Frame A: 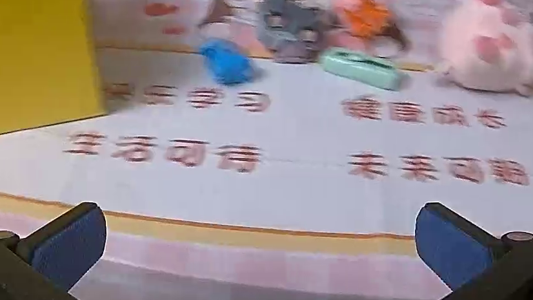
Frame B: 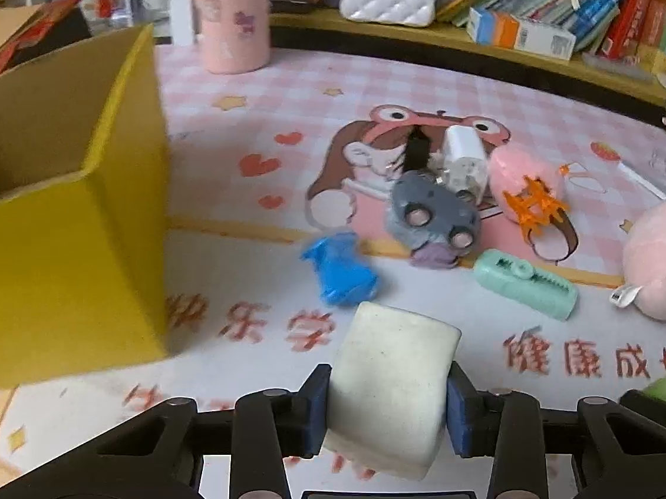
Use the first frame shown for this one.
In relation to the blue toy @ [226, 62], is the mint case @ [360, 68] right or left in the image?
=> right
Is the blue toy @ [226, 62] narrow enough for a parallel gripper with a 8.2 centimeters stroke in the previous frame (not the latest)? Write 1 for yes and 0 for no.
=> 1
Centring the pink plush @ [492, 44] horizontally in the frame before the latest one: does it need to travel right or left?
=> left
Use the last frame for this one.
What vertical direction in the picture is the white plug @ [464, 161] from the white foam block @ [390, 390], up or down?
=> up
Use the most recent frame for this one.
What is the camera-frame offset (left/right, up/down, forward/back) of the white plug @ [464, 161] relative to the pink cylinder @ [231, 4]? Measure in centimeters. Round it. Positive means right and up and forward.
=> [+24, -22, -10]
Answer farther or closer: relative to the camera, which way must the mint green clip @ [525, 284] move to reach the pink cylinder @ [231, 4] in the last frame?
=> farther
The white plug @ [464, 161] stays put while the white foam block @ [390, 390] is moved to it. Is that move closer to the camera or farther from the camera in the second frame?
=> farther
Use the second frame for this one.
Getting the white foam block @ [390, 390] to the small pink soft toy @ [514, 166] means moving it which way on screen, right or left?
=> right
